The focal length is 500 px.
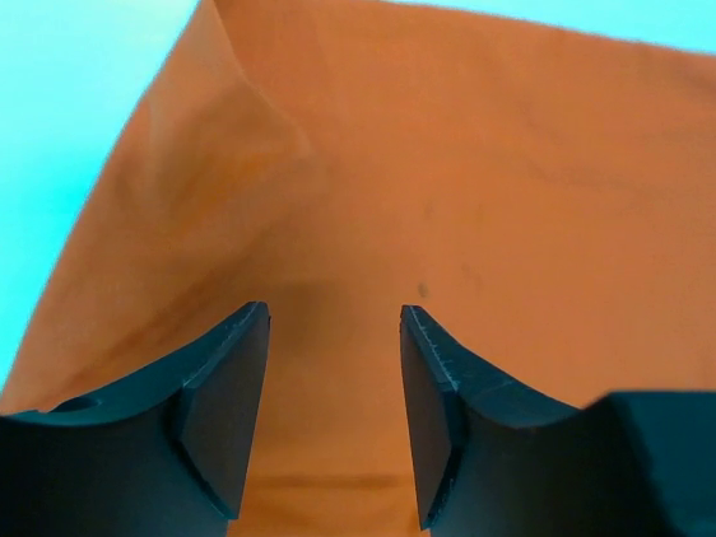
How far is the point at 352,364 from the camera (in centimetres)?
22.4

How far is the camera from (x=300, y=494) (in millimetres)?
237

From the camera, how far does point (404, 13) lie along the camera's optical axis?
0.594 feet

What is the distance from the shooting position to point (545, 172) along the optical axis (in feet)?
0.712

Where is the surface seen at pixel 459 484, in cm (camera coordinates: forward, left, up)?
(7.1, -1.4, -3.1)

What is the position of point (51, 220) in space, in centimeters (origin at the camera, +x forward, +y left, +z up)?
(17.7, 11.1, 1.7)

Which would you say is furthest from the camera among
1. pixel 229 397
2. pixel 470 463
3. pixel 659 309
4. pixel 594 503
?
pixel 659 309

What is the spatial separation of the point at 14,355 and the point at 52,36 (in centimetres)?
11.8

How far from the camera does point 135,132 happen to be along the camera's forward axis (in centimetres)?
17.1

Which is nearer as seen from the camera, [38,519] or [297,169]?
[38,519]

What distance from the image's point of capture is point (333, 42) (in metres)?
0.178

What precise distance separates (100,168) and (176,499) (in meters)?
0.137

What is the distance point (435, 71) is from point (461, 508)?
0.163 meters

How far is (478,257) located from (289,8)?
12.7cm

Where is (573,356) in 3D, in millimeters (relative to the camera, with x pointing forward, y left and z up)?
(257, -110, -45)

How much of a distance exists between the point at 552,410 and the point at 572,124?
0.573 ft

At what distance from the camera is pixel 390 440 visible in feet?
0.795

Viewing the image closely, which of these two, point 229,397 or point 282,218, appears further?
point 282,218

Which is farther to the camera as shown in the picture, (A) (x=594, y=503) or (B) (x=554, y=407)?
(B) (x=554, y=407)

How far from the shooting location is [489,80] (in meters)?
0.197

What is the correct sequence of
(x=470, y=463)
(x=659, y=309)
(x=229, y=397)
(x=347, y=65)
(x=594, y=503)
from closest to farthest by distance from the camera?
(x=594, y=503), (x=470, y=463), (x=229, y=397), (x=347, y=65), (x=659, y=309)

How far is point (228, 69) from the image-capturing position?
17.1cm

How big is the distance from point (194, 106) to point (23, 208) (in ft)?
0.232
